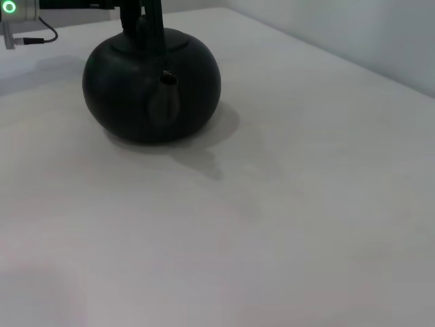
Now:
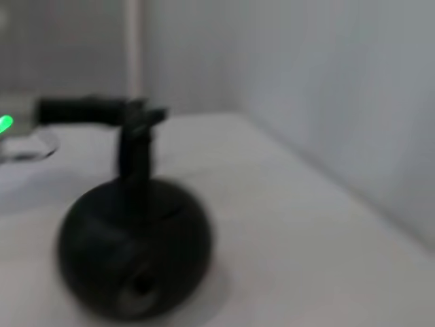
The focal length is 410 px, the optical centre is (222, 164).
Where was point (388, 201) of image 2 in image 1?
[374, 50]
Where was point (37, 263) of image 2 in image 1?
[67, 116]
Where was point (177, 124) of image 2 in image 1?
[172, 15]
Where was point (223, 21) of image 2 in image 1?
out of view
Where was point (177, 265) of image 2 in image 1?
[192, 85]
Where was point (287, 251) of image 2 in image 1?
[285, 95]
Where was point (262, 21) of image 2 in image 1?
out of view
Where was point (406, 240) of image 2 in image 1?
[390, 81]
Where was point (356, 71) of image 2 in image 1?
out of view
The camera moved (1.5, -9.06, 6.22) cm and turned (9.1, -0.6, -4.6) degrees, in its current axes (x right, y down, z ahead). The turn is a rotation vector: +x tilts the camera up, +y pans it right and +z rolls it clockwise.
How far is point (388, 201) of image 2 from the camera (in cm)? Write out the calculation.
In image 1: (374, 50)
Lens distortion: small
With the camera's turn undone = (374, 50) rotated by (-9.1, 0.6, 4.6) degrees = (380, 130)
Parallax in y = 130 - 201 = -71 px
Pixels from centre = 130 - 164 = -34 px
Depth = (focal length · move down - pixels from centre · move ahead) / parallax = (410 · (-9.06) - (-34) · 6.22) / (-71) = (-3714.6 - (-211.48)) / (-71) = -3503.12 / (-71) = 49.3 cm
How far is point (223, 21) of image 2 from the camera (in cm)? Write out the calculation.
In image 1: out of view, so can't triangulate
Depth ≈ 85.2 cm
